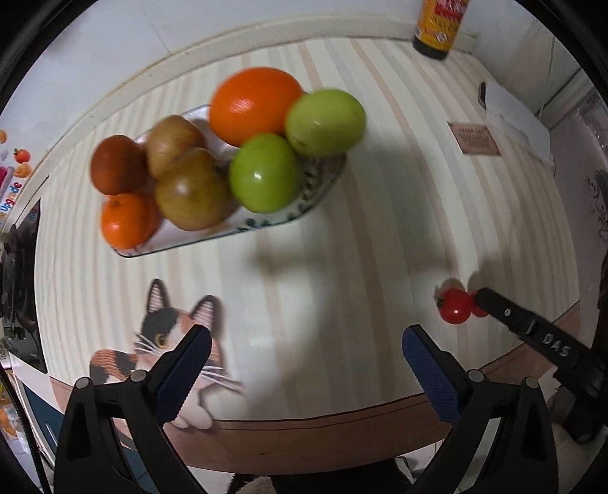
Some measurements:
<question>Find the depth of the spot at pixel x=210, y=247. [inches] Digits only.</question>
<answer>7.9</answer>
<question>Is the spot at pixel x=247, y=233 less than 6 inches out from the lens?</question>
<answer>no</answer>
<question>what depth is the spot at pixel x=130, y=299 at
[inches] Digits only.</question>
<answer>7.9</answer>
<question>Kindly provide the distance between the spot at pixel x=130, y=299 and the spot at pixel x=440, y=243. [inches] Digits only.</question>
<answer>12.7</answer>
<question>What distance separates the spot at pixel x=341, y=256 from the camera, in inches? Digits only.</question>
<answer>7.6</answer>
